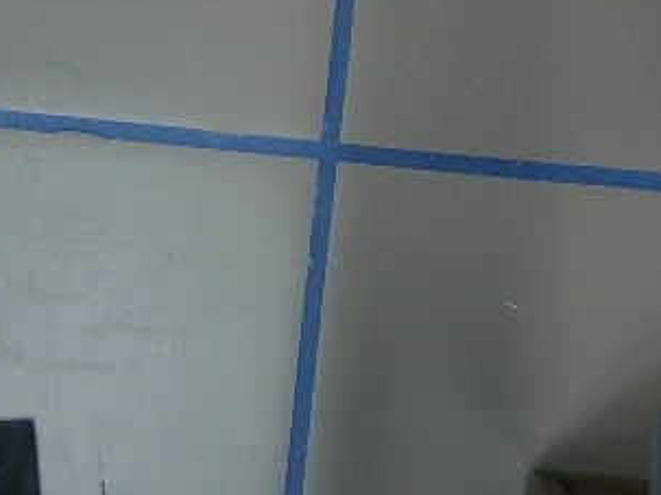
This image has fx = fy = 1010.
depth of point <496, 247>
The camera is 547 mm from point <496, 247>.

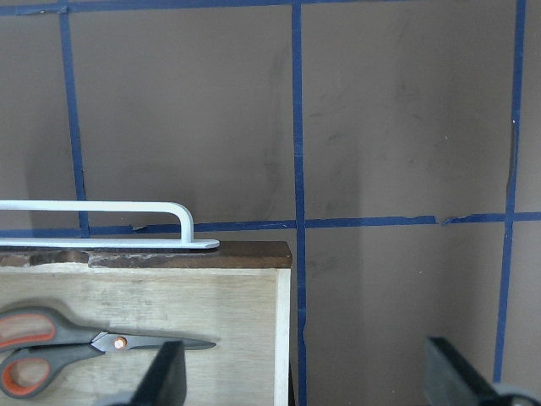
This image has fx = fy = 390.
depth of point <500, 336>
The camera is 472 mm from point <500, 336>.

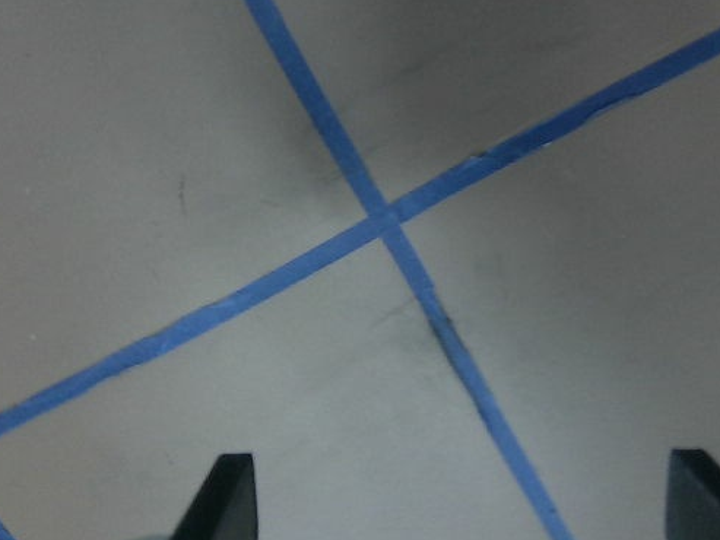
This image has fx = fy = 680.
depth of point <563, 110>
The camera is 269 mm from point <563, 110>.

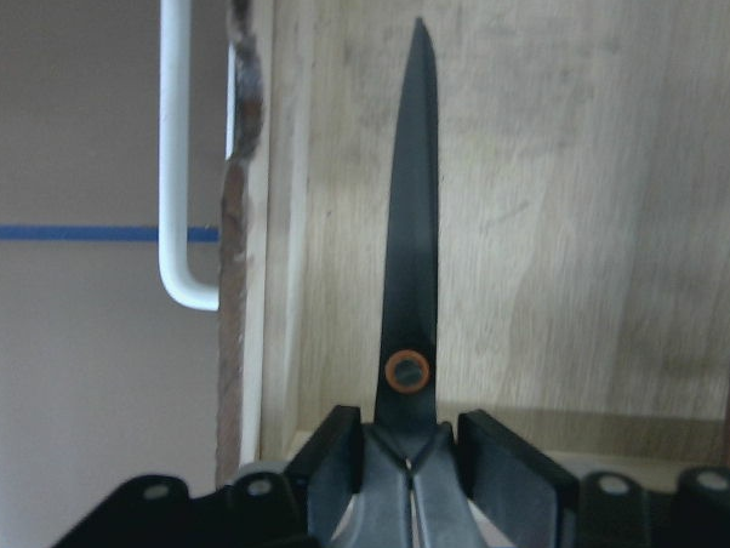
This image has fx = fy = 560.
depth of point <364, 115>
The camera is 258 mm from point <364, 115>.

